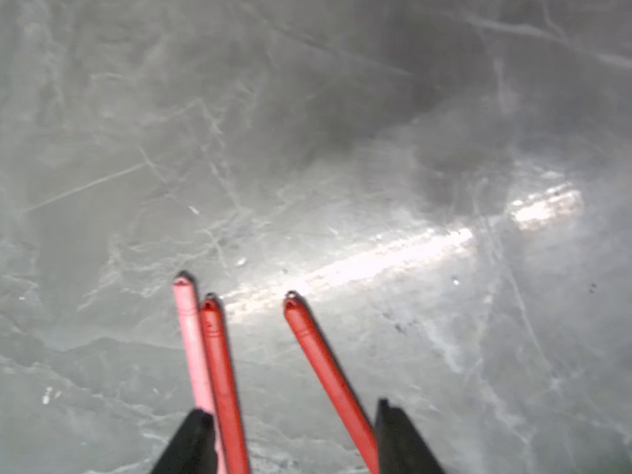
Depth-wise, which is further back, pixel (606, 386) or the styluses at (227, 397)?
styluses at (227, 397)
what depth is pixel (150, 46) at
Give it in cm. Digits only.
14.6
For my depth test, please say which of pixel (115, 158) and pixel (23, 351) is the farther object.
pixel (23, 351)
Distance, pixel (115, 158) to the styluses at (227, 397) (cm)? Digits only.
10.8
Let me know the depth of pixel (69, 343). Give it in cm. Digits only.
20.5
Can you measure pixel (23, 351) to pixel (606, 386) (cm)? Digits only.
25.2
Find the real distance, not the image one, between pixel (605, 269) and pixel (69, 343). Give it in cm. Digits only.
22.2
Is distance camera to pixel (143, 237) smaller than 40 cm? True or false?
True.
